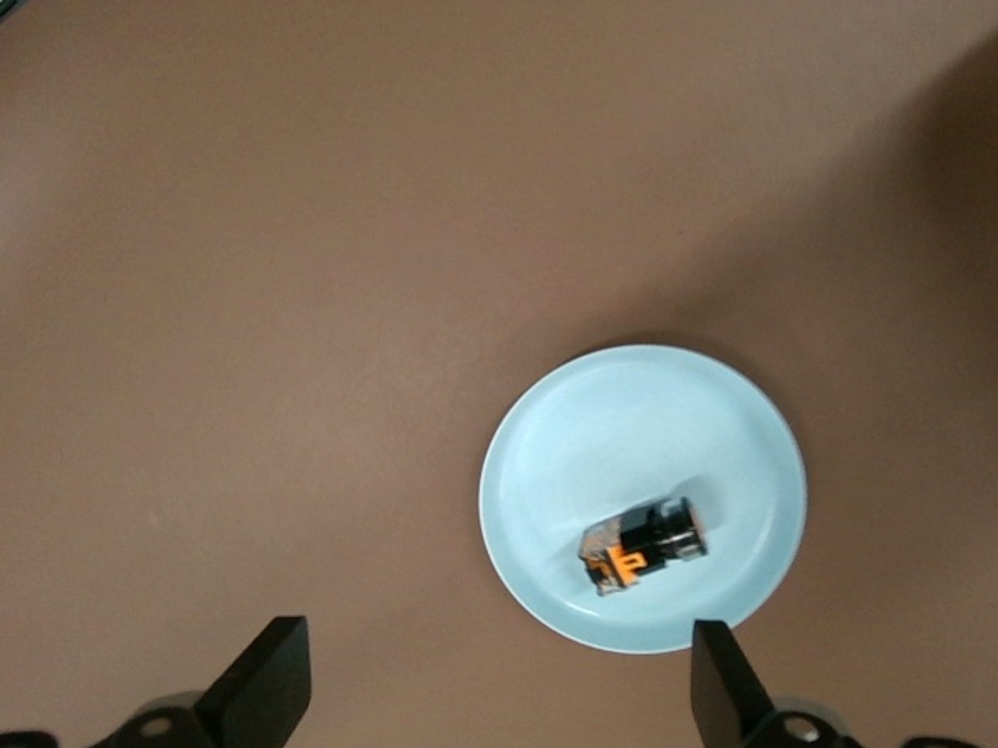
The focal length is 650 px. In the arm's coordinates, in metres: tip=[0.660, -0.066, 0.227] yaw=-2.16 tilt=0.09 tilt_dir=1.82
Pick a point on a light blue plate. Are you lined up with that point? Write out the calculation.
Light blue plate: at (628, 426)
Spot straight below the gripper: (547, 456)
Error right in the image ~ 0.048 m
Error up in the image ~ 0.018 m
Image right, in the arm's axes = (cos(yaw), sin(yaw)) = (cos(-2.16), sin(-2.16)) = (-0.556, -0.831)
Image up, in the arm's axes = (-sin(yaw), cos(yaw)) = (0.831, -0.556)
Move = error right * image right + error up * image up = 0.048 * (-0.556, -0.831) + 0.018 * (0.831, -0.556) = (-0.012, -0.050) m
New position = tip + move = (0.660, -0.066) + (-0.012, -0.050) = (0.648, -0.116) m
Distance to move = sqrt((-0.012)**2 + (-0.050)**2) = 0.051 m
Lined up (within 0.02 m)? 0.051 >= 0.02, so no
